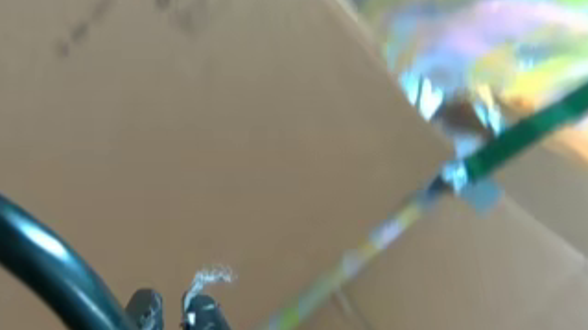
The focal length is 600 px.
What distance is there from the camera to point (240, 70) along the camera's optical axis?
667 mm

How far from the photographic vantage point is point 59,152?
0.61 metres

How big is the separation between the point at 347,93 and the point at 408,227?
35.6 centimetres

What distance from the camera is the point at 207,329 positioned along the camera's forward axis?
0.259 feet

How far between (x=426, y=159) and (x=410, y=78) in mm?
234

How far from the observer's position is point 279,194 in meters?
0.85

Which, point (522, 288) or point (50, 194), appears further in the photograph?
point (522, 288)

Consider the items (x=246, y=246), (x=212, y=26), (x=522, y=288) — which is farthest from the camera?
(x=522, y=288)

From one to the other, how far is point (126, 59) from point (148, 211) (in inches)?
8.99

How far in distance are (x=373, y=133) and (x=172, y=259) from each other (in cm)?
32.6

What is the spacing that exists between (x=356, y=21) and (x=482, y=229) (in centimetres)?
44.3

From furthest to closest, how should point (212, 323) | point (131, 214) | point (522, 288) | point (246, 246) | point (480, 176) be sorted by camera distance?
1. point (480, 176)
2. point (522, 288)
3. point (246, 246)
4. point (131, 214)
5. point (212, 323)

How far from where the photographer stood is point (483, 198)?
1.01m

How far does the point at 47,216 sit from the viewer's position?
66.0cm

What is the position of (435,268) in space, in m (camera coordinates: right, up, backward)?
(0.214, -0.158, -1.009)

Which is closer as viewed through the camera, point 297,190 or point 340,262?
point 297,190

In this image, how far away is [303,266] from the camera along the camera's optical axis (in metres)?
1.00

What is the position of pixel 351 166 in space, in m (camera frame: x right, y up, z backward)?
(0.076, -0.001, -0.884)

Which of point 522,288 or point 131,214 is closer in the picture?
point 131,214

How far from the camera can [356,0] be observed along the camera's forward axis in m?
1.28

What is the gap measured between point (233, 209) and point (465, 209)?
0.40 m

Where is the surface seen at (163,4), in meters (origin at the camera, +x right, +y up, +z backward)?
(-0.127, 0.156, -0.564)

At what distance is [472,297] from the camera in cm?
97.0
